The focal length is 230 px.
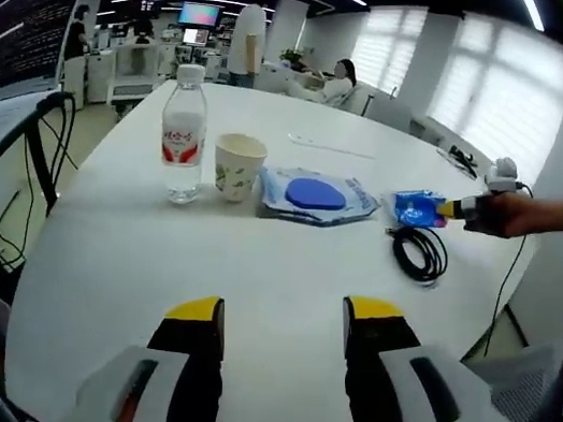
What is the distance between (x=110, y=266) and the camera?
0.616 feet

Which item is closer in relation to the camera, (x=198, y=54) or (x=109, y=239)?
(x=109, y=239)

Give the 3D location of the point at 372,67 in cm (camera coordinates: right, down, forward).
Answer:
(170.6, -267.5, 338.5)

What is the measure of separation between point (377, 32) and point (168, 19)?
4113 millimetres

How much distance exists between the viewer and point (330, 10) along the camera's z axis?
4115 millimetres

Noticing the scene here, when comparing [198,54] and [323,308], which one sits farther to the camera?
[198,54]

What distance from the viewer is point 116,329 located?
0.478 ft

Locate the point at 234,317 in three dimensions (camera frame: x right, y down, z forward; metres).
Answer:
(-0.045, 0.103, 0.199)

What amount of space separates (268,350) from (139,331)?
0.394 ft

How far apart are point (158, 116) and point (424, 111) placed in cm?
324.3

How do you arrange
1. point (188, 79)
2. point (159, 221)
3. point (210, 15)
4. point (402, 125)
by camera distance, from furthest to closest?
point (210, 15) → point (402, 125) → point (159, 221) → point (188, 79)

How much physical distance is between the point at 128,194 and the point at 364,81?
14.797 ft

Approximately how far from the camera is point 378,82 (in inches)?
128.95

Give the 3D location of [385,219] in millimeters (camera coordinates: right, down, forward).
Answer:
(198, 18, 402)

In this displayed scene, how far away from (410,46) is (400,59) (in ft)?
1.06

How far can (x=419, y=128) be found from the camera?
6.337 ft

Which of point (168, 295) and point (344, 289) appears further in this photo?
point (344, 289)

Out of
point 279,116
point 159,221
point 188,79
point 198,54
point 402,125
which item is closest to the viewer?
point 188,79

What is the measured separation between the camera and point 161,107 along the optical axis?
21.47 inches

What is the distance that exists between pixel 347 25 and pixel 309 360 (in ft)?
19.67

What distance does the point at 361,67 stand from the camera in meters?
3.66

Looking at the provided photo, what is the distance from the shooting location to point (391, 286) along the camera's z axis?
278 mm

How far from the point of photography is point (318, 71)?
10.406 feet
